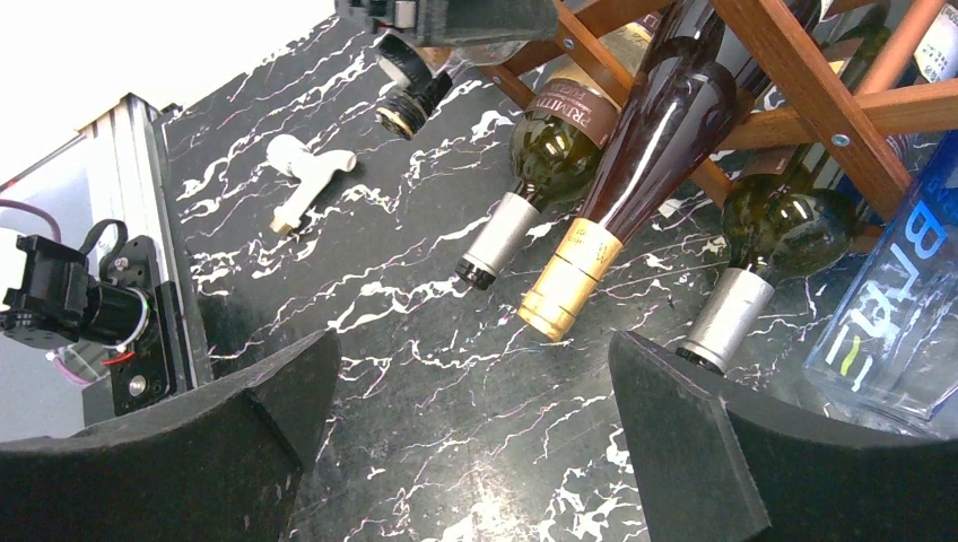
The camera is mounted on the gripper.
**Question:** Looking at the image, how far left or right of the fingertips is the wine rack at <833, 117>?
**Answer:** 0.16 metres to the right

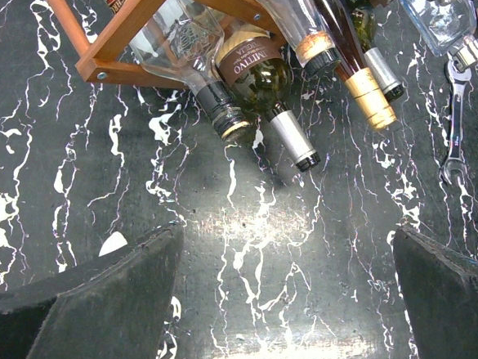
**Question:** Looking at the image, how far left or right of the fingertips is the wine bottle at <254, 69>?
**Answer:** 0.04 metres to the left

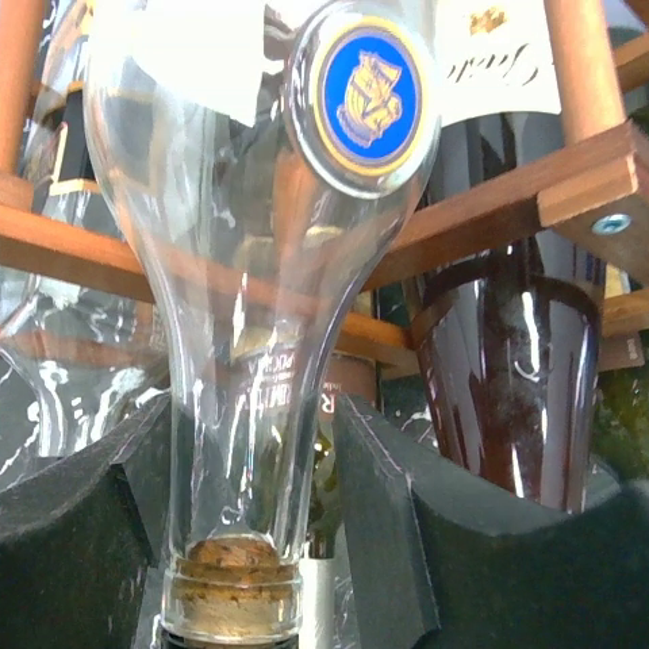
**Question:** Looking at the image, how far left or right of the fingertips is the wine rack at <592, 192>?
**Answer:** 0.07 metres to the right

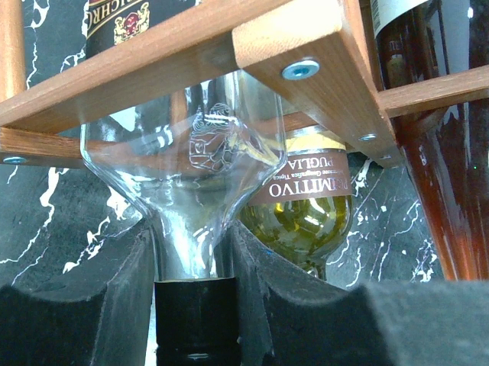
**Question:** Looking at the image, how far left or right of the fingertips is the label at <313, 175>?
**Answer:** 0.07 metres to the right

